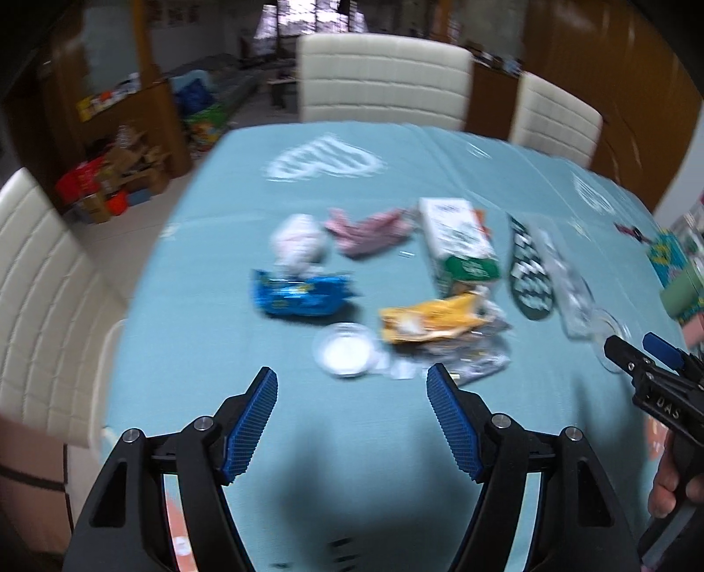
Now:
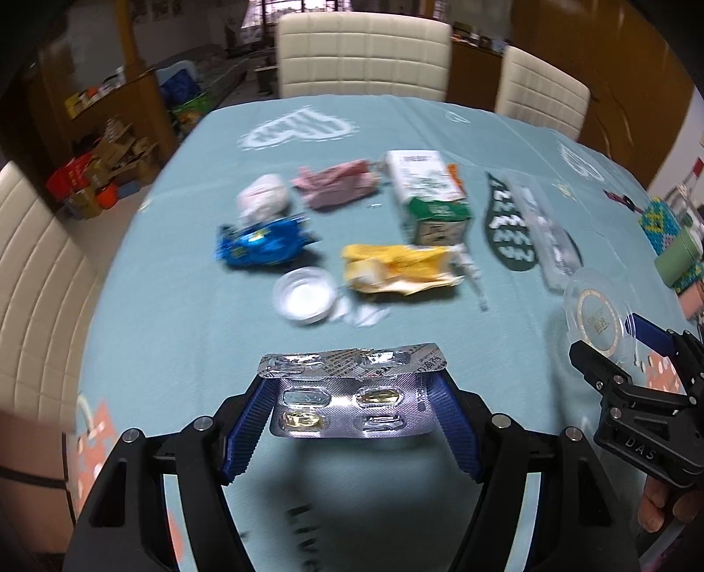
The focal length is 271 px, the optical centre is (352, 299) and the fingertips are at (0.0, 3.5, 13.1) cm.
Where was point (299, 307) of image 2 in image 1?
[341, 362]
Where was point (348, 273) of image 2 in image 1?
[386, 329]
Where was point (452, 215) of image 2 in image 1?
[485, 275]
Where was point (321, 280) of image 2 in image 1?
[361, 334]
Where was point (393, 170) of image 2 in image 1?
[427, 220]
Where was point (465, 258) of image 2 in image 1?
[490, 303]
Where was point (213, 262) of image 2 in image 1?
[249, 307]
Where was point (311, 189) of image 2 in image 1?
[346, 236]
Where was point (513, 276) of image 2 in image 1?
[533, 326]
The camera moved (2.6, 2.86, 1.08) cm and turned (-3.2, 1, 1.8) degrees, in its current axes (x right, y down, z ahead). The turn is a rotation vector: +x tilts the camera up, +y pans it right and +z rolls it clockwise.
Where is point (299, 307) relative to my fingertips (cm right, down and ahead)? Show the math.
In image 1: (341, 362)
Lens distortion: small
With the camera's turn undone = (341, 362) rotated by (3.2, -1, -1.8) degrees = (338, 347)
Parallax in y = 347 − 307 = 40 px
Pixels from centre = 347 − 299 = 48 px
Depth = (focal length × move down − pixels from centre × move ahead) ÷ parallax = (271 × 2.86 − 48 × 1.08) ÷ 40 = (775.06 − 51.84) ÷ 40 = 723.22 ÷ 40 = 18.1 cm
Right of the camera = (x − centre x) × depth ÷ focal length = (299 − 352) × 18.1 ÷ 271 = -3.5 cm
Down from the camera = (y − centre y) × depth ÷ focal length = (307 − 299) × 18.1 ÷ 271 = 0.5 cm
From the fingertips = (right, down, depth) − fingertips = (-3.5, 0.5, 18.1) − (0.0, 3.5, 13.1) = (-3.5, -3.0, 5.0) cm
Would closing now pinch that exact spot? no
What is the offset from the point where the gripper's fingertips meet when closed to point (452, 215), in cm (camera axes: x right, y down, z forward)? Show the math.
In image 1: (485, 275)
Lens distortion: too large to triangulate
Depth ≈ 18.6 cm
Right of the camera ≈ 7.5 cm
Down from the camera ≈ -6.2 cm
From the fingertips = (right, down, depth) − fingertips = (7.5, -6.2, 18.6) − (0.0, 3.5, 13.1) = (7.5, -9.7, 5.5) cm
Would closing now pinch that exact spot? no
